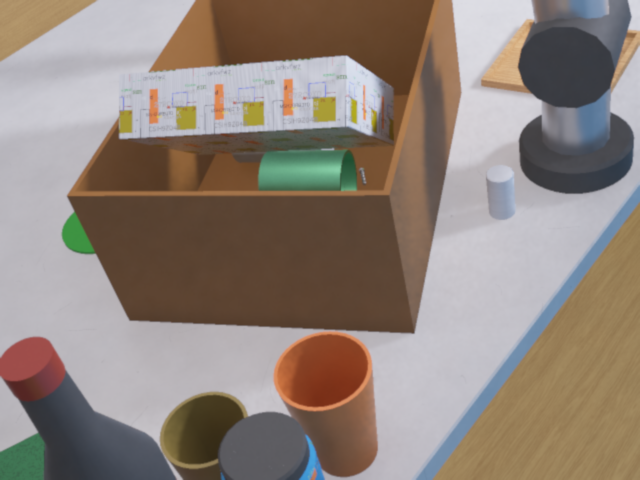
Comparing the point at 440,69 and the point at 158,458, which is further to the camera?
the point at 440,69

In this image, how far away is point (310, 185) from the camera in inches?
34.93

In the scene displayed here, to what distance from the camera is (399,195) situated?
29.12 inches

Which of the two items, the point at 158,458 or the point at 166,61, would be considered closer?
the point at 158,458

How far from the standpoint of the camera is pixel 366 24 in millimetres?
1049

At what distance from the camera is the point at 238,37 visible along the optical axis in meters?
1.10

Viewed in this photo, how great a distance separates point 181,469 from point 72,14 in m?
2.64

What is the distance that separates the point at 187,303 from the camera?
2.819 ft

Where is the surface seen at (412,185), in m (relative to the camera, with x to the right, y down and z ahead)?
(0.085, -0.050, 0.794)

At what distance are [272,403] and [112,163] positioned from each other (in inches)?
11.18

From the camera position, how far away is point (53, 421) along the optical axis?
1.532 ft

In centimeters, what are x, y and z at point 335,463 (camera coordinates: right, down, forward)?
(1.2, 17.9, 69.7)

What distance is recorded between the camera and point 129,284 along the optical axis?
85.9cm

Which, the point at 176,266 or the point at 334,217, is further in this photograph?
the point at 176,266

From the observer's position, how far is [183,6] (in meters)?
1.43

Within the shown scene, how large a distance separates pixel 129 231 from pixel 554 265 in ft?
1.34

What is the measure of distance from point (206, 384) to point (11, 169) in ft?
1.70
